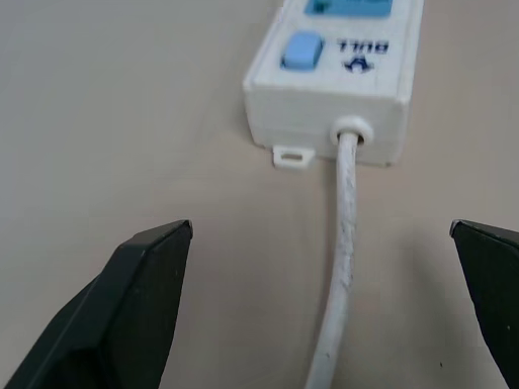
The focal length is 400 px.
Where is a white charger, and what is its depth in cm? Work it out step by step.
Pixel: (331, 72)
Opposite edges: (260, 50), (413, 70)
Span in pixels = sqrt((413 - 260)**2 + (70 - 50)**2) = 154 px
Physical span ~ 5.4 cm
Depth = focal length * physical span / span in pixels = 400 * 5.4 / 154 = 14.0 cm
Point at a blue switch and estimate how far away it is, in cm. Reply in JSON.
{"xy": [301, 54], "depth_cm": 13.4}
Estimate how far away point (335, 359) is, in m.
0.101
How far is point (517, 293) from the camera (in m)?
0.075
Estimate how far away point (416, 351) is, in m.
0.102
